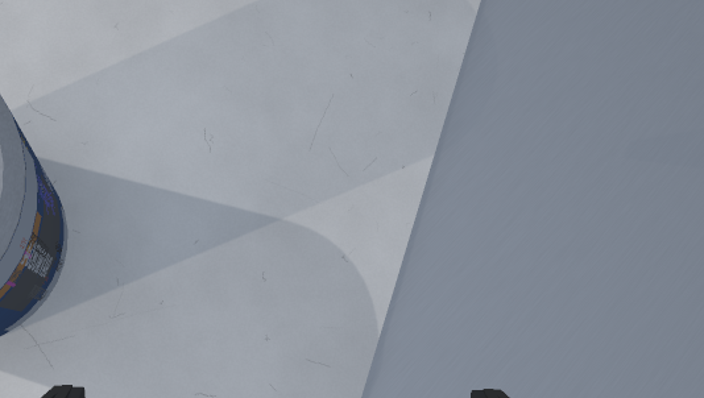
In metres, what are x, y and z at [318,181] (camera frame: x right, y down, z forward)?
(-0.014, -0.007, 0.289)

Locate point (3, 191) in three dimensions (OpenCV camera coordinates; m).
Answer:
(-0.077, -0.002, 0.152)

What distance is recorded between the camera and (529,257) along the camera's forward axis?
1.025 ft

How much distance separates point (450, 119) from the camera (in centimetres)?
31.4

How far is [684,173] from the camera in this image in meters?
0.343

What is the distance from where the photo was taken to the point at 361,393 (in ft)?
0.913

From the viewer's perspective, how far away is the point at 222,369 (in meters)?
0.265

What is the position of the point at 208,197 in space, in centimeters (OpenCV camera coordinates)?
(-5.6, -0.1, 27.5)

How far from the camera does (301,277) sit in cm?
28.0

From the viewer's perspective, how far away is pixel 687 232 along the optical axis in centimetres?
33.7

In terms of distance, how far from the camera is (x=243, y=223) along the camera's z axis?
277 mm

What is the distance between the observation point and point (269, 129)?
28.7 centimetres
